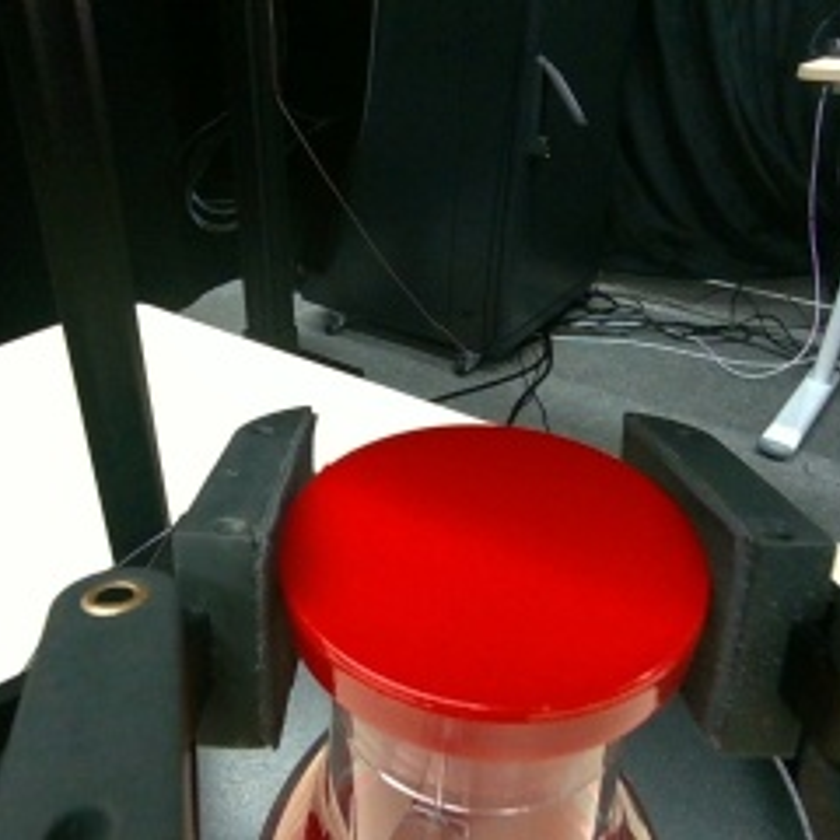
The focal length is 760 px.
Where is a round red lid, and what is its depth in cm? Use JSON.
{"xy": [495, 568], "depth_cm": 7.5}
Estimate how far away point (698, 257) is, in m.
2.040
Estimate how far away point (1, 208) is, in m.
1.208
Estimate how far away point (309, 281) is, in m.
1.875
